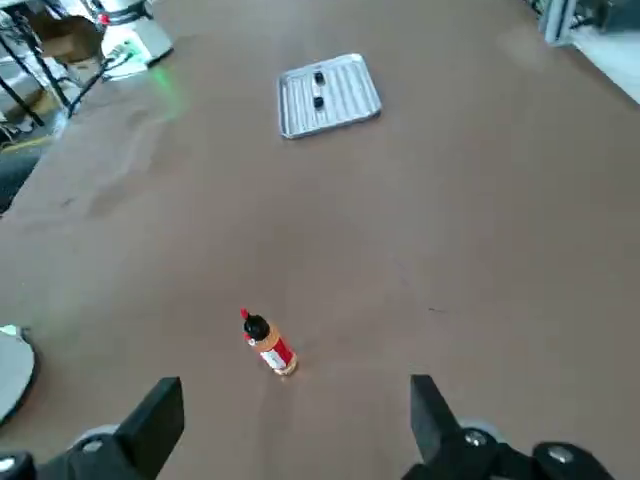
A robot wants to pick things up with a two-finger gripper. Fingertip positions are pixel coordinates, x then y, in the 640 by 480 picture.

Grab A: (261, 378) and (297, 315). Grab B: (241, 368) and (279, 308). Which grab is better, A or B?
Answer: B

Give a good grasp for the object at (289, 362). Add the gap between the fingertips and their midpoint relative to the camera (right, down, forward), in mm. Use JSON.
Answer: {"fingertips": [[248, 357], [271, 318]], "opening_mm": 48, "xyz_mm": [-65, 102, 410]}

